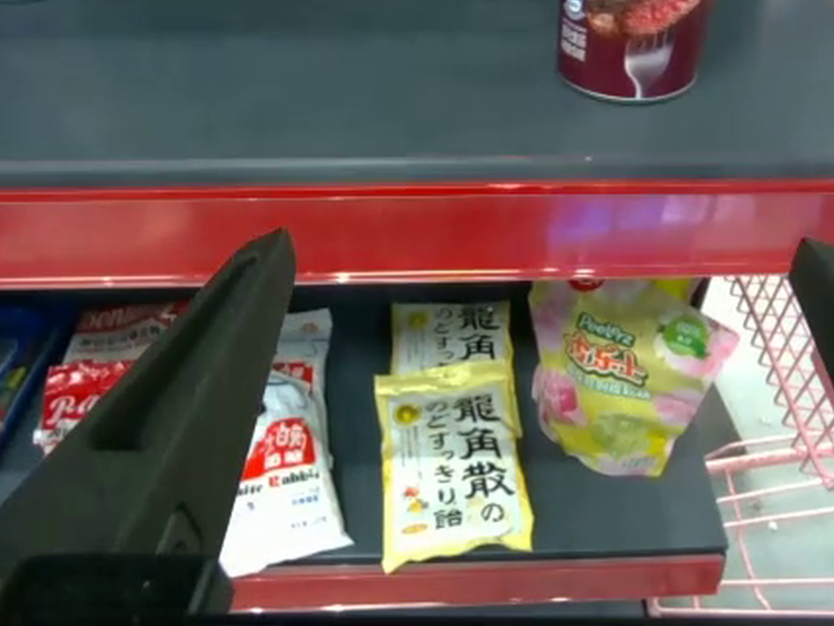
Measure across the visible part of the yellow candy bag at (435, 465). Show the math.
True size ≈ 11.7 cm
Edges: (383, 473), (517, 454)
Apparent size = √((517 − 383)² + (473 − 454)²) = 135 px
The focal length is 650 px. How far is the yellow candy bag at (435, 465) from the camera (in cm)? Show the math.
Depth = focal length × true size ÷ apparent size = 650 × 11.7 ÷ 135 = 56.3 cm
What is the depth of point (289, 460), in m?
0.54
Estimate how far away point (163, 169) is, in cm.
24.0
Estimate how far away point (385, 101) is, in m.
0.28
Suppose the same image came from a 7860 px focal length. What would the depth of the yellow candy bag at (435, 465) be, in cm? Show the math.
Depth = focal length × true size ÷ apparent size = 7860 × 11.7 ÷ 135 = 681.2 cm
